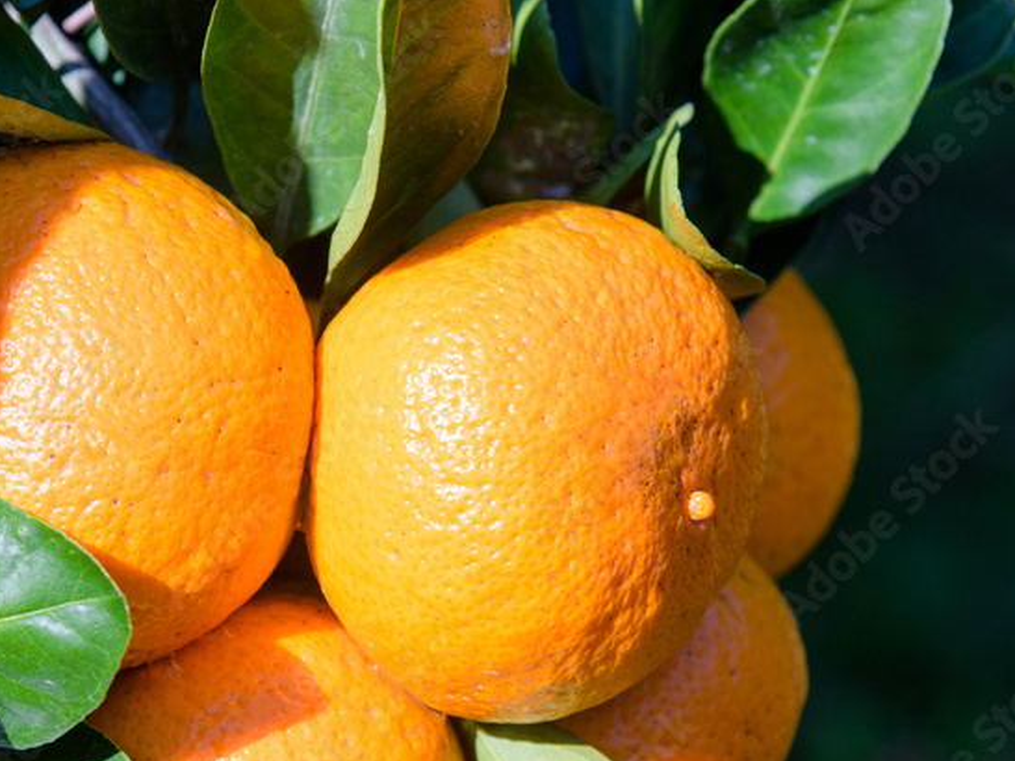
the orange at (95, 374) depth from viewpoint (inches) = 11.1
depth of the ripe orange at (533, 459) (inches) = 11.3
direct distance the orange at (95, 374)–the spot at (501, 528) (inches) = 2.4
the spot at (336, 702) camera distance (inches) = 12.1
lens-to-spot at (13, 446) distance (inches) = 11.1
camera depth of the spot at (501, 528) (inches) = 11.3
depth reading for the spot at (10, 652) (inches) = 10.8
